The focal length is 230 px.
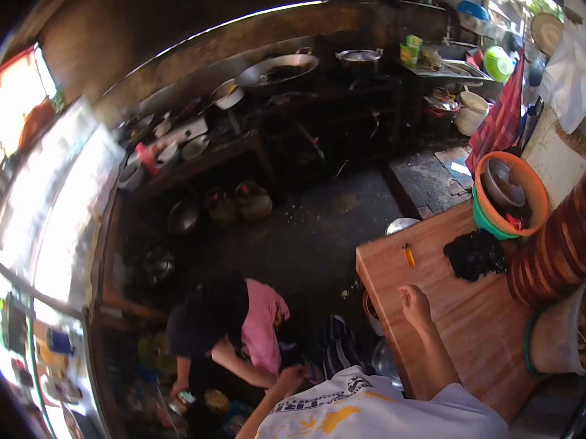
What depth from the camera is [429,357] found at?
1.152 ft

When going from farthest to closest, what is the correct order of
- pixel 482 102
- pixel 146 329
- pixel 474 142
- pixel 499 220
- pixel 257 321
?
pixel 482 102
pixel 146 329
pixel 474 142
pixel 257 321
pixel 499 220

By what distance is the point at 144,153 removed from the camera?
1213 mm

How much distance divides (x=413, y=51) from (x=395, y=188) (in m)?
1.249

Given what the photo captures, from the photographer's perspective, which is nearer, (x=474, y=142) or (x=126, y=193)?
(x=474, y=142)

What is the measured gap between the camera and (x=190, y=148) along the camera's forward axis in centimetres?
124.6

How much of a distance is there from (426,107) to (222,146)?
1.784m

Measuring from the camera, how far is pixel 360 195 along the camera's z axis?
5.935 feet

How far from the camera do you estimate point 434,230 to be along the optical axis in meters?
0.682

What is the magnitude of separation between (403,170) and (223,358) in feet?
6.288

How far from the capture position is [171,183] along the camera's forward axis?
1624 millimetres

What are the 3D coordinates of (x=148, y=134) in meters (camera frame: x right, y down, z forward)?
(-1.100, -0.624, 1.349)

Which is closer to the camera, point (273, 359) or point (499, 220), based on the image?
point (499, 220)

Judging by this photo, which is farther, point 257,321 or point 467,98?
point 467,98

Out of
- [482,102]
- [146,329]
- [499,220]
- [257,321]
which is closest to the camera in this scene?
[499,220]

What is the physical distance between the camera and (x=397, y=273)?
640 millimetres

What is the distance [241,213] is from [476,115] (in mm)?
2323

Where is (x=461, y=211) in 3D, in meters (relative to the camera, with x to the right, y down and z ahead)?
(0.637, -0.027, 0.683)

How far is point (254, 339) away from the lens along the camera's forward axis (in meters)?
0.728

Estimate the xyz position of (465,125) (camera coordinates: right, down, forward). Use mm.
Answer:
(1669, -926, 1579)

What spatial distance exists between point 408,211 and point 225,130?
1431mm

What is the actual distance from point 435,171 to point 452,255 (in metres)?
1.457

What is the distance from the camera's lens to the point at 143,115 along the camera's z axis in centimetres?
149.8
